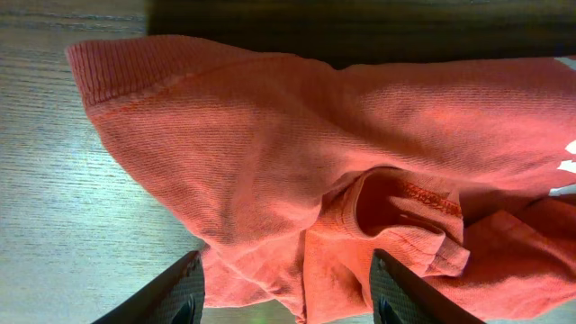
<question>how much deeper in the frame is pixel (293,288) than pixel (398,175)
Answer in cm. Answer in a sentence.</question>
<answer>It's 4.0 cm farther away.</answer>
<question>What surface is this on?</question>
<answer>A wood-grained surface</answer>
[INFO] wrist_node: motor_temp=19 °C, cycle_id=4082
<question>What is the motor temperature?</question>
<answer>The motor temperature is 19 °C.</answer>
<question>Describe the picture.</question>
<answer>A crumpled coral-red piece of clothing lies on a wood-grained surface, with two dark gripper fingers at the bottom edge.</answer>
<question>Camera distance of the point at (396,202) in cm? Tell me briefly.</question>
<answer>13.2 cm from the camera.</answer>
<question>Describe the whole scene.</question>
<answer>A coral-red garment is bunched up in loose folds across a wood-grained surface, with ribbed edging visible in places. Two dark gripper fingers reach in from the bottom, and a dark band runs along the top. Small pale patches show at the right edge.</answer>
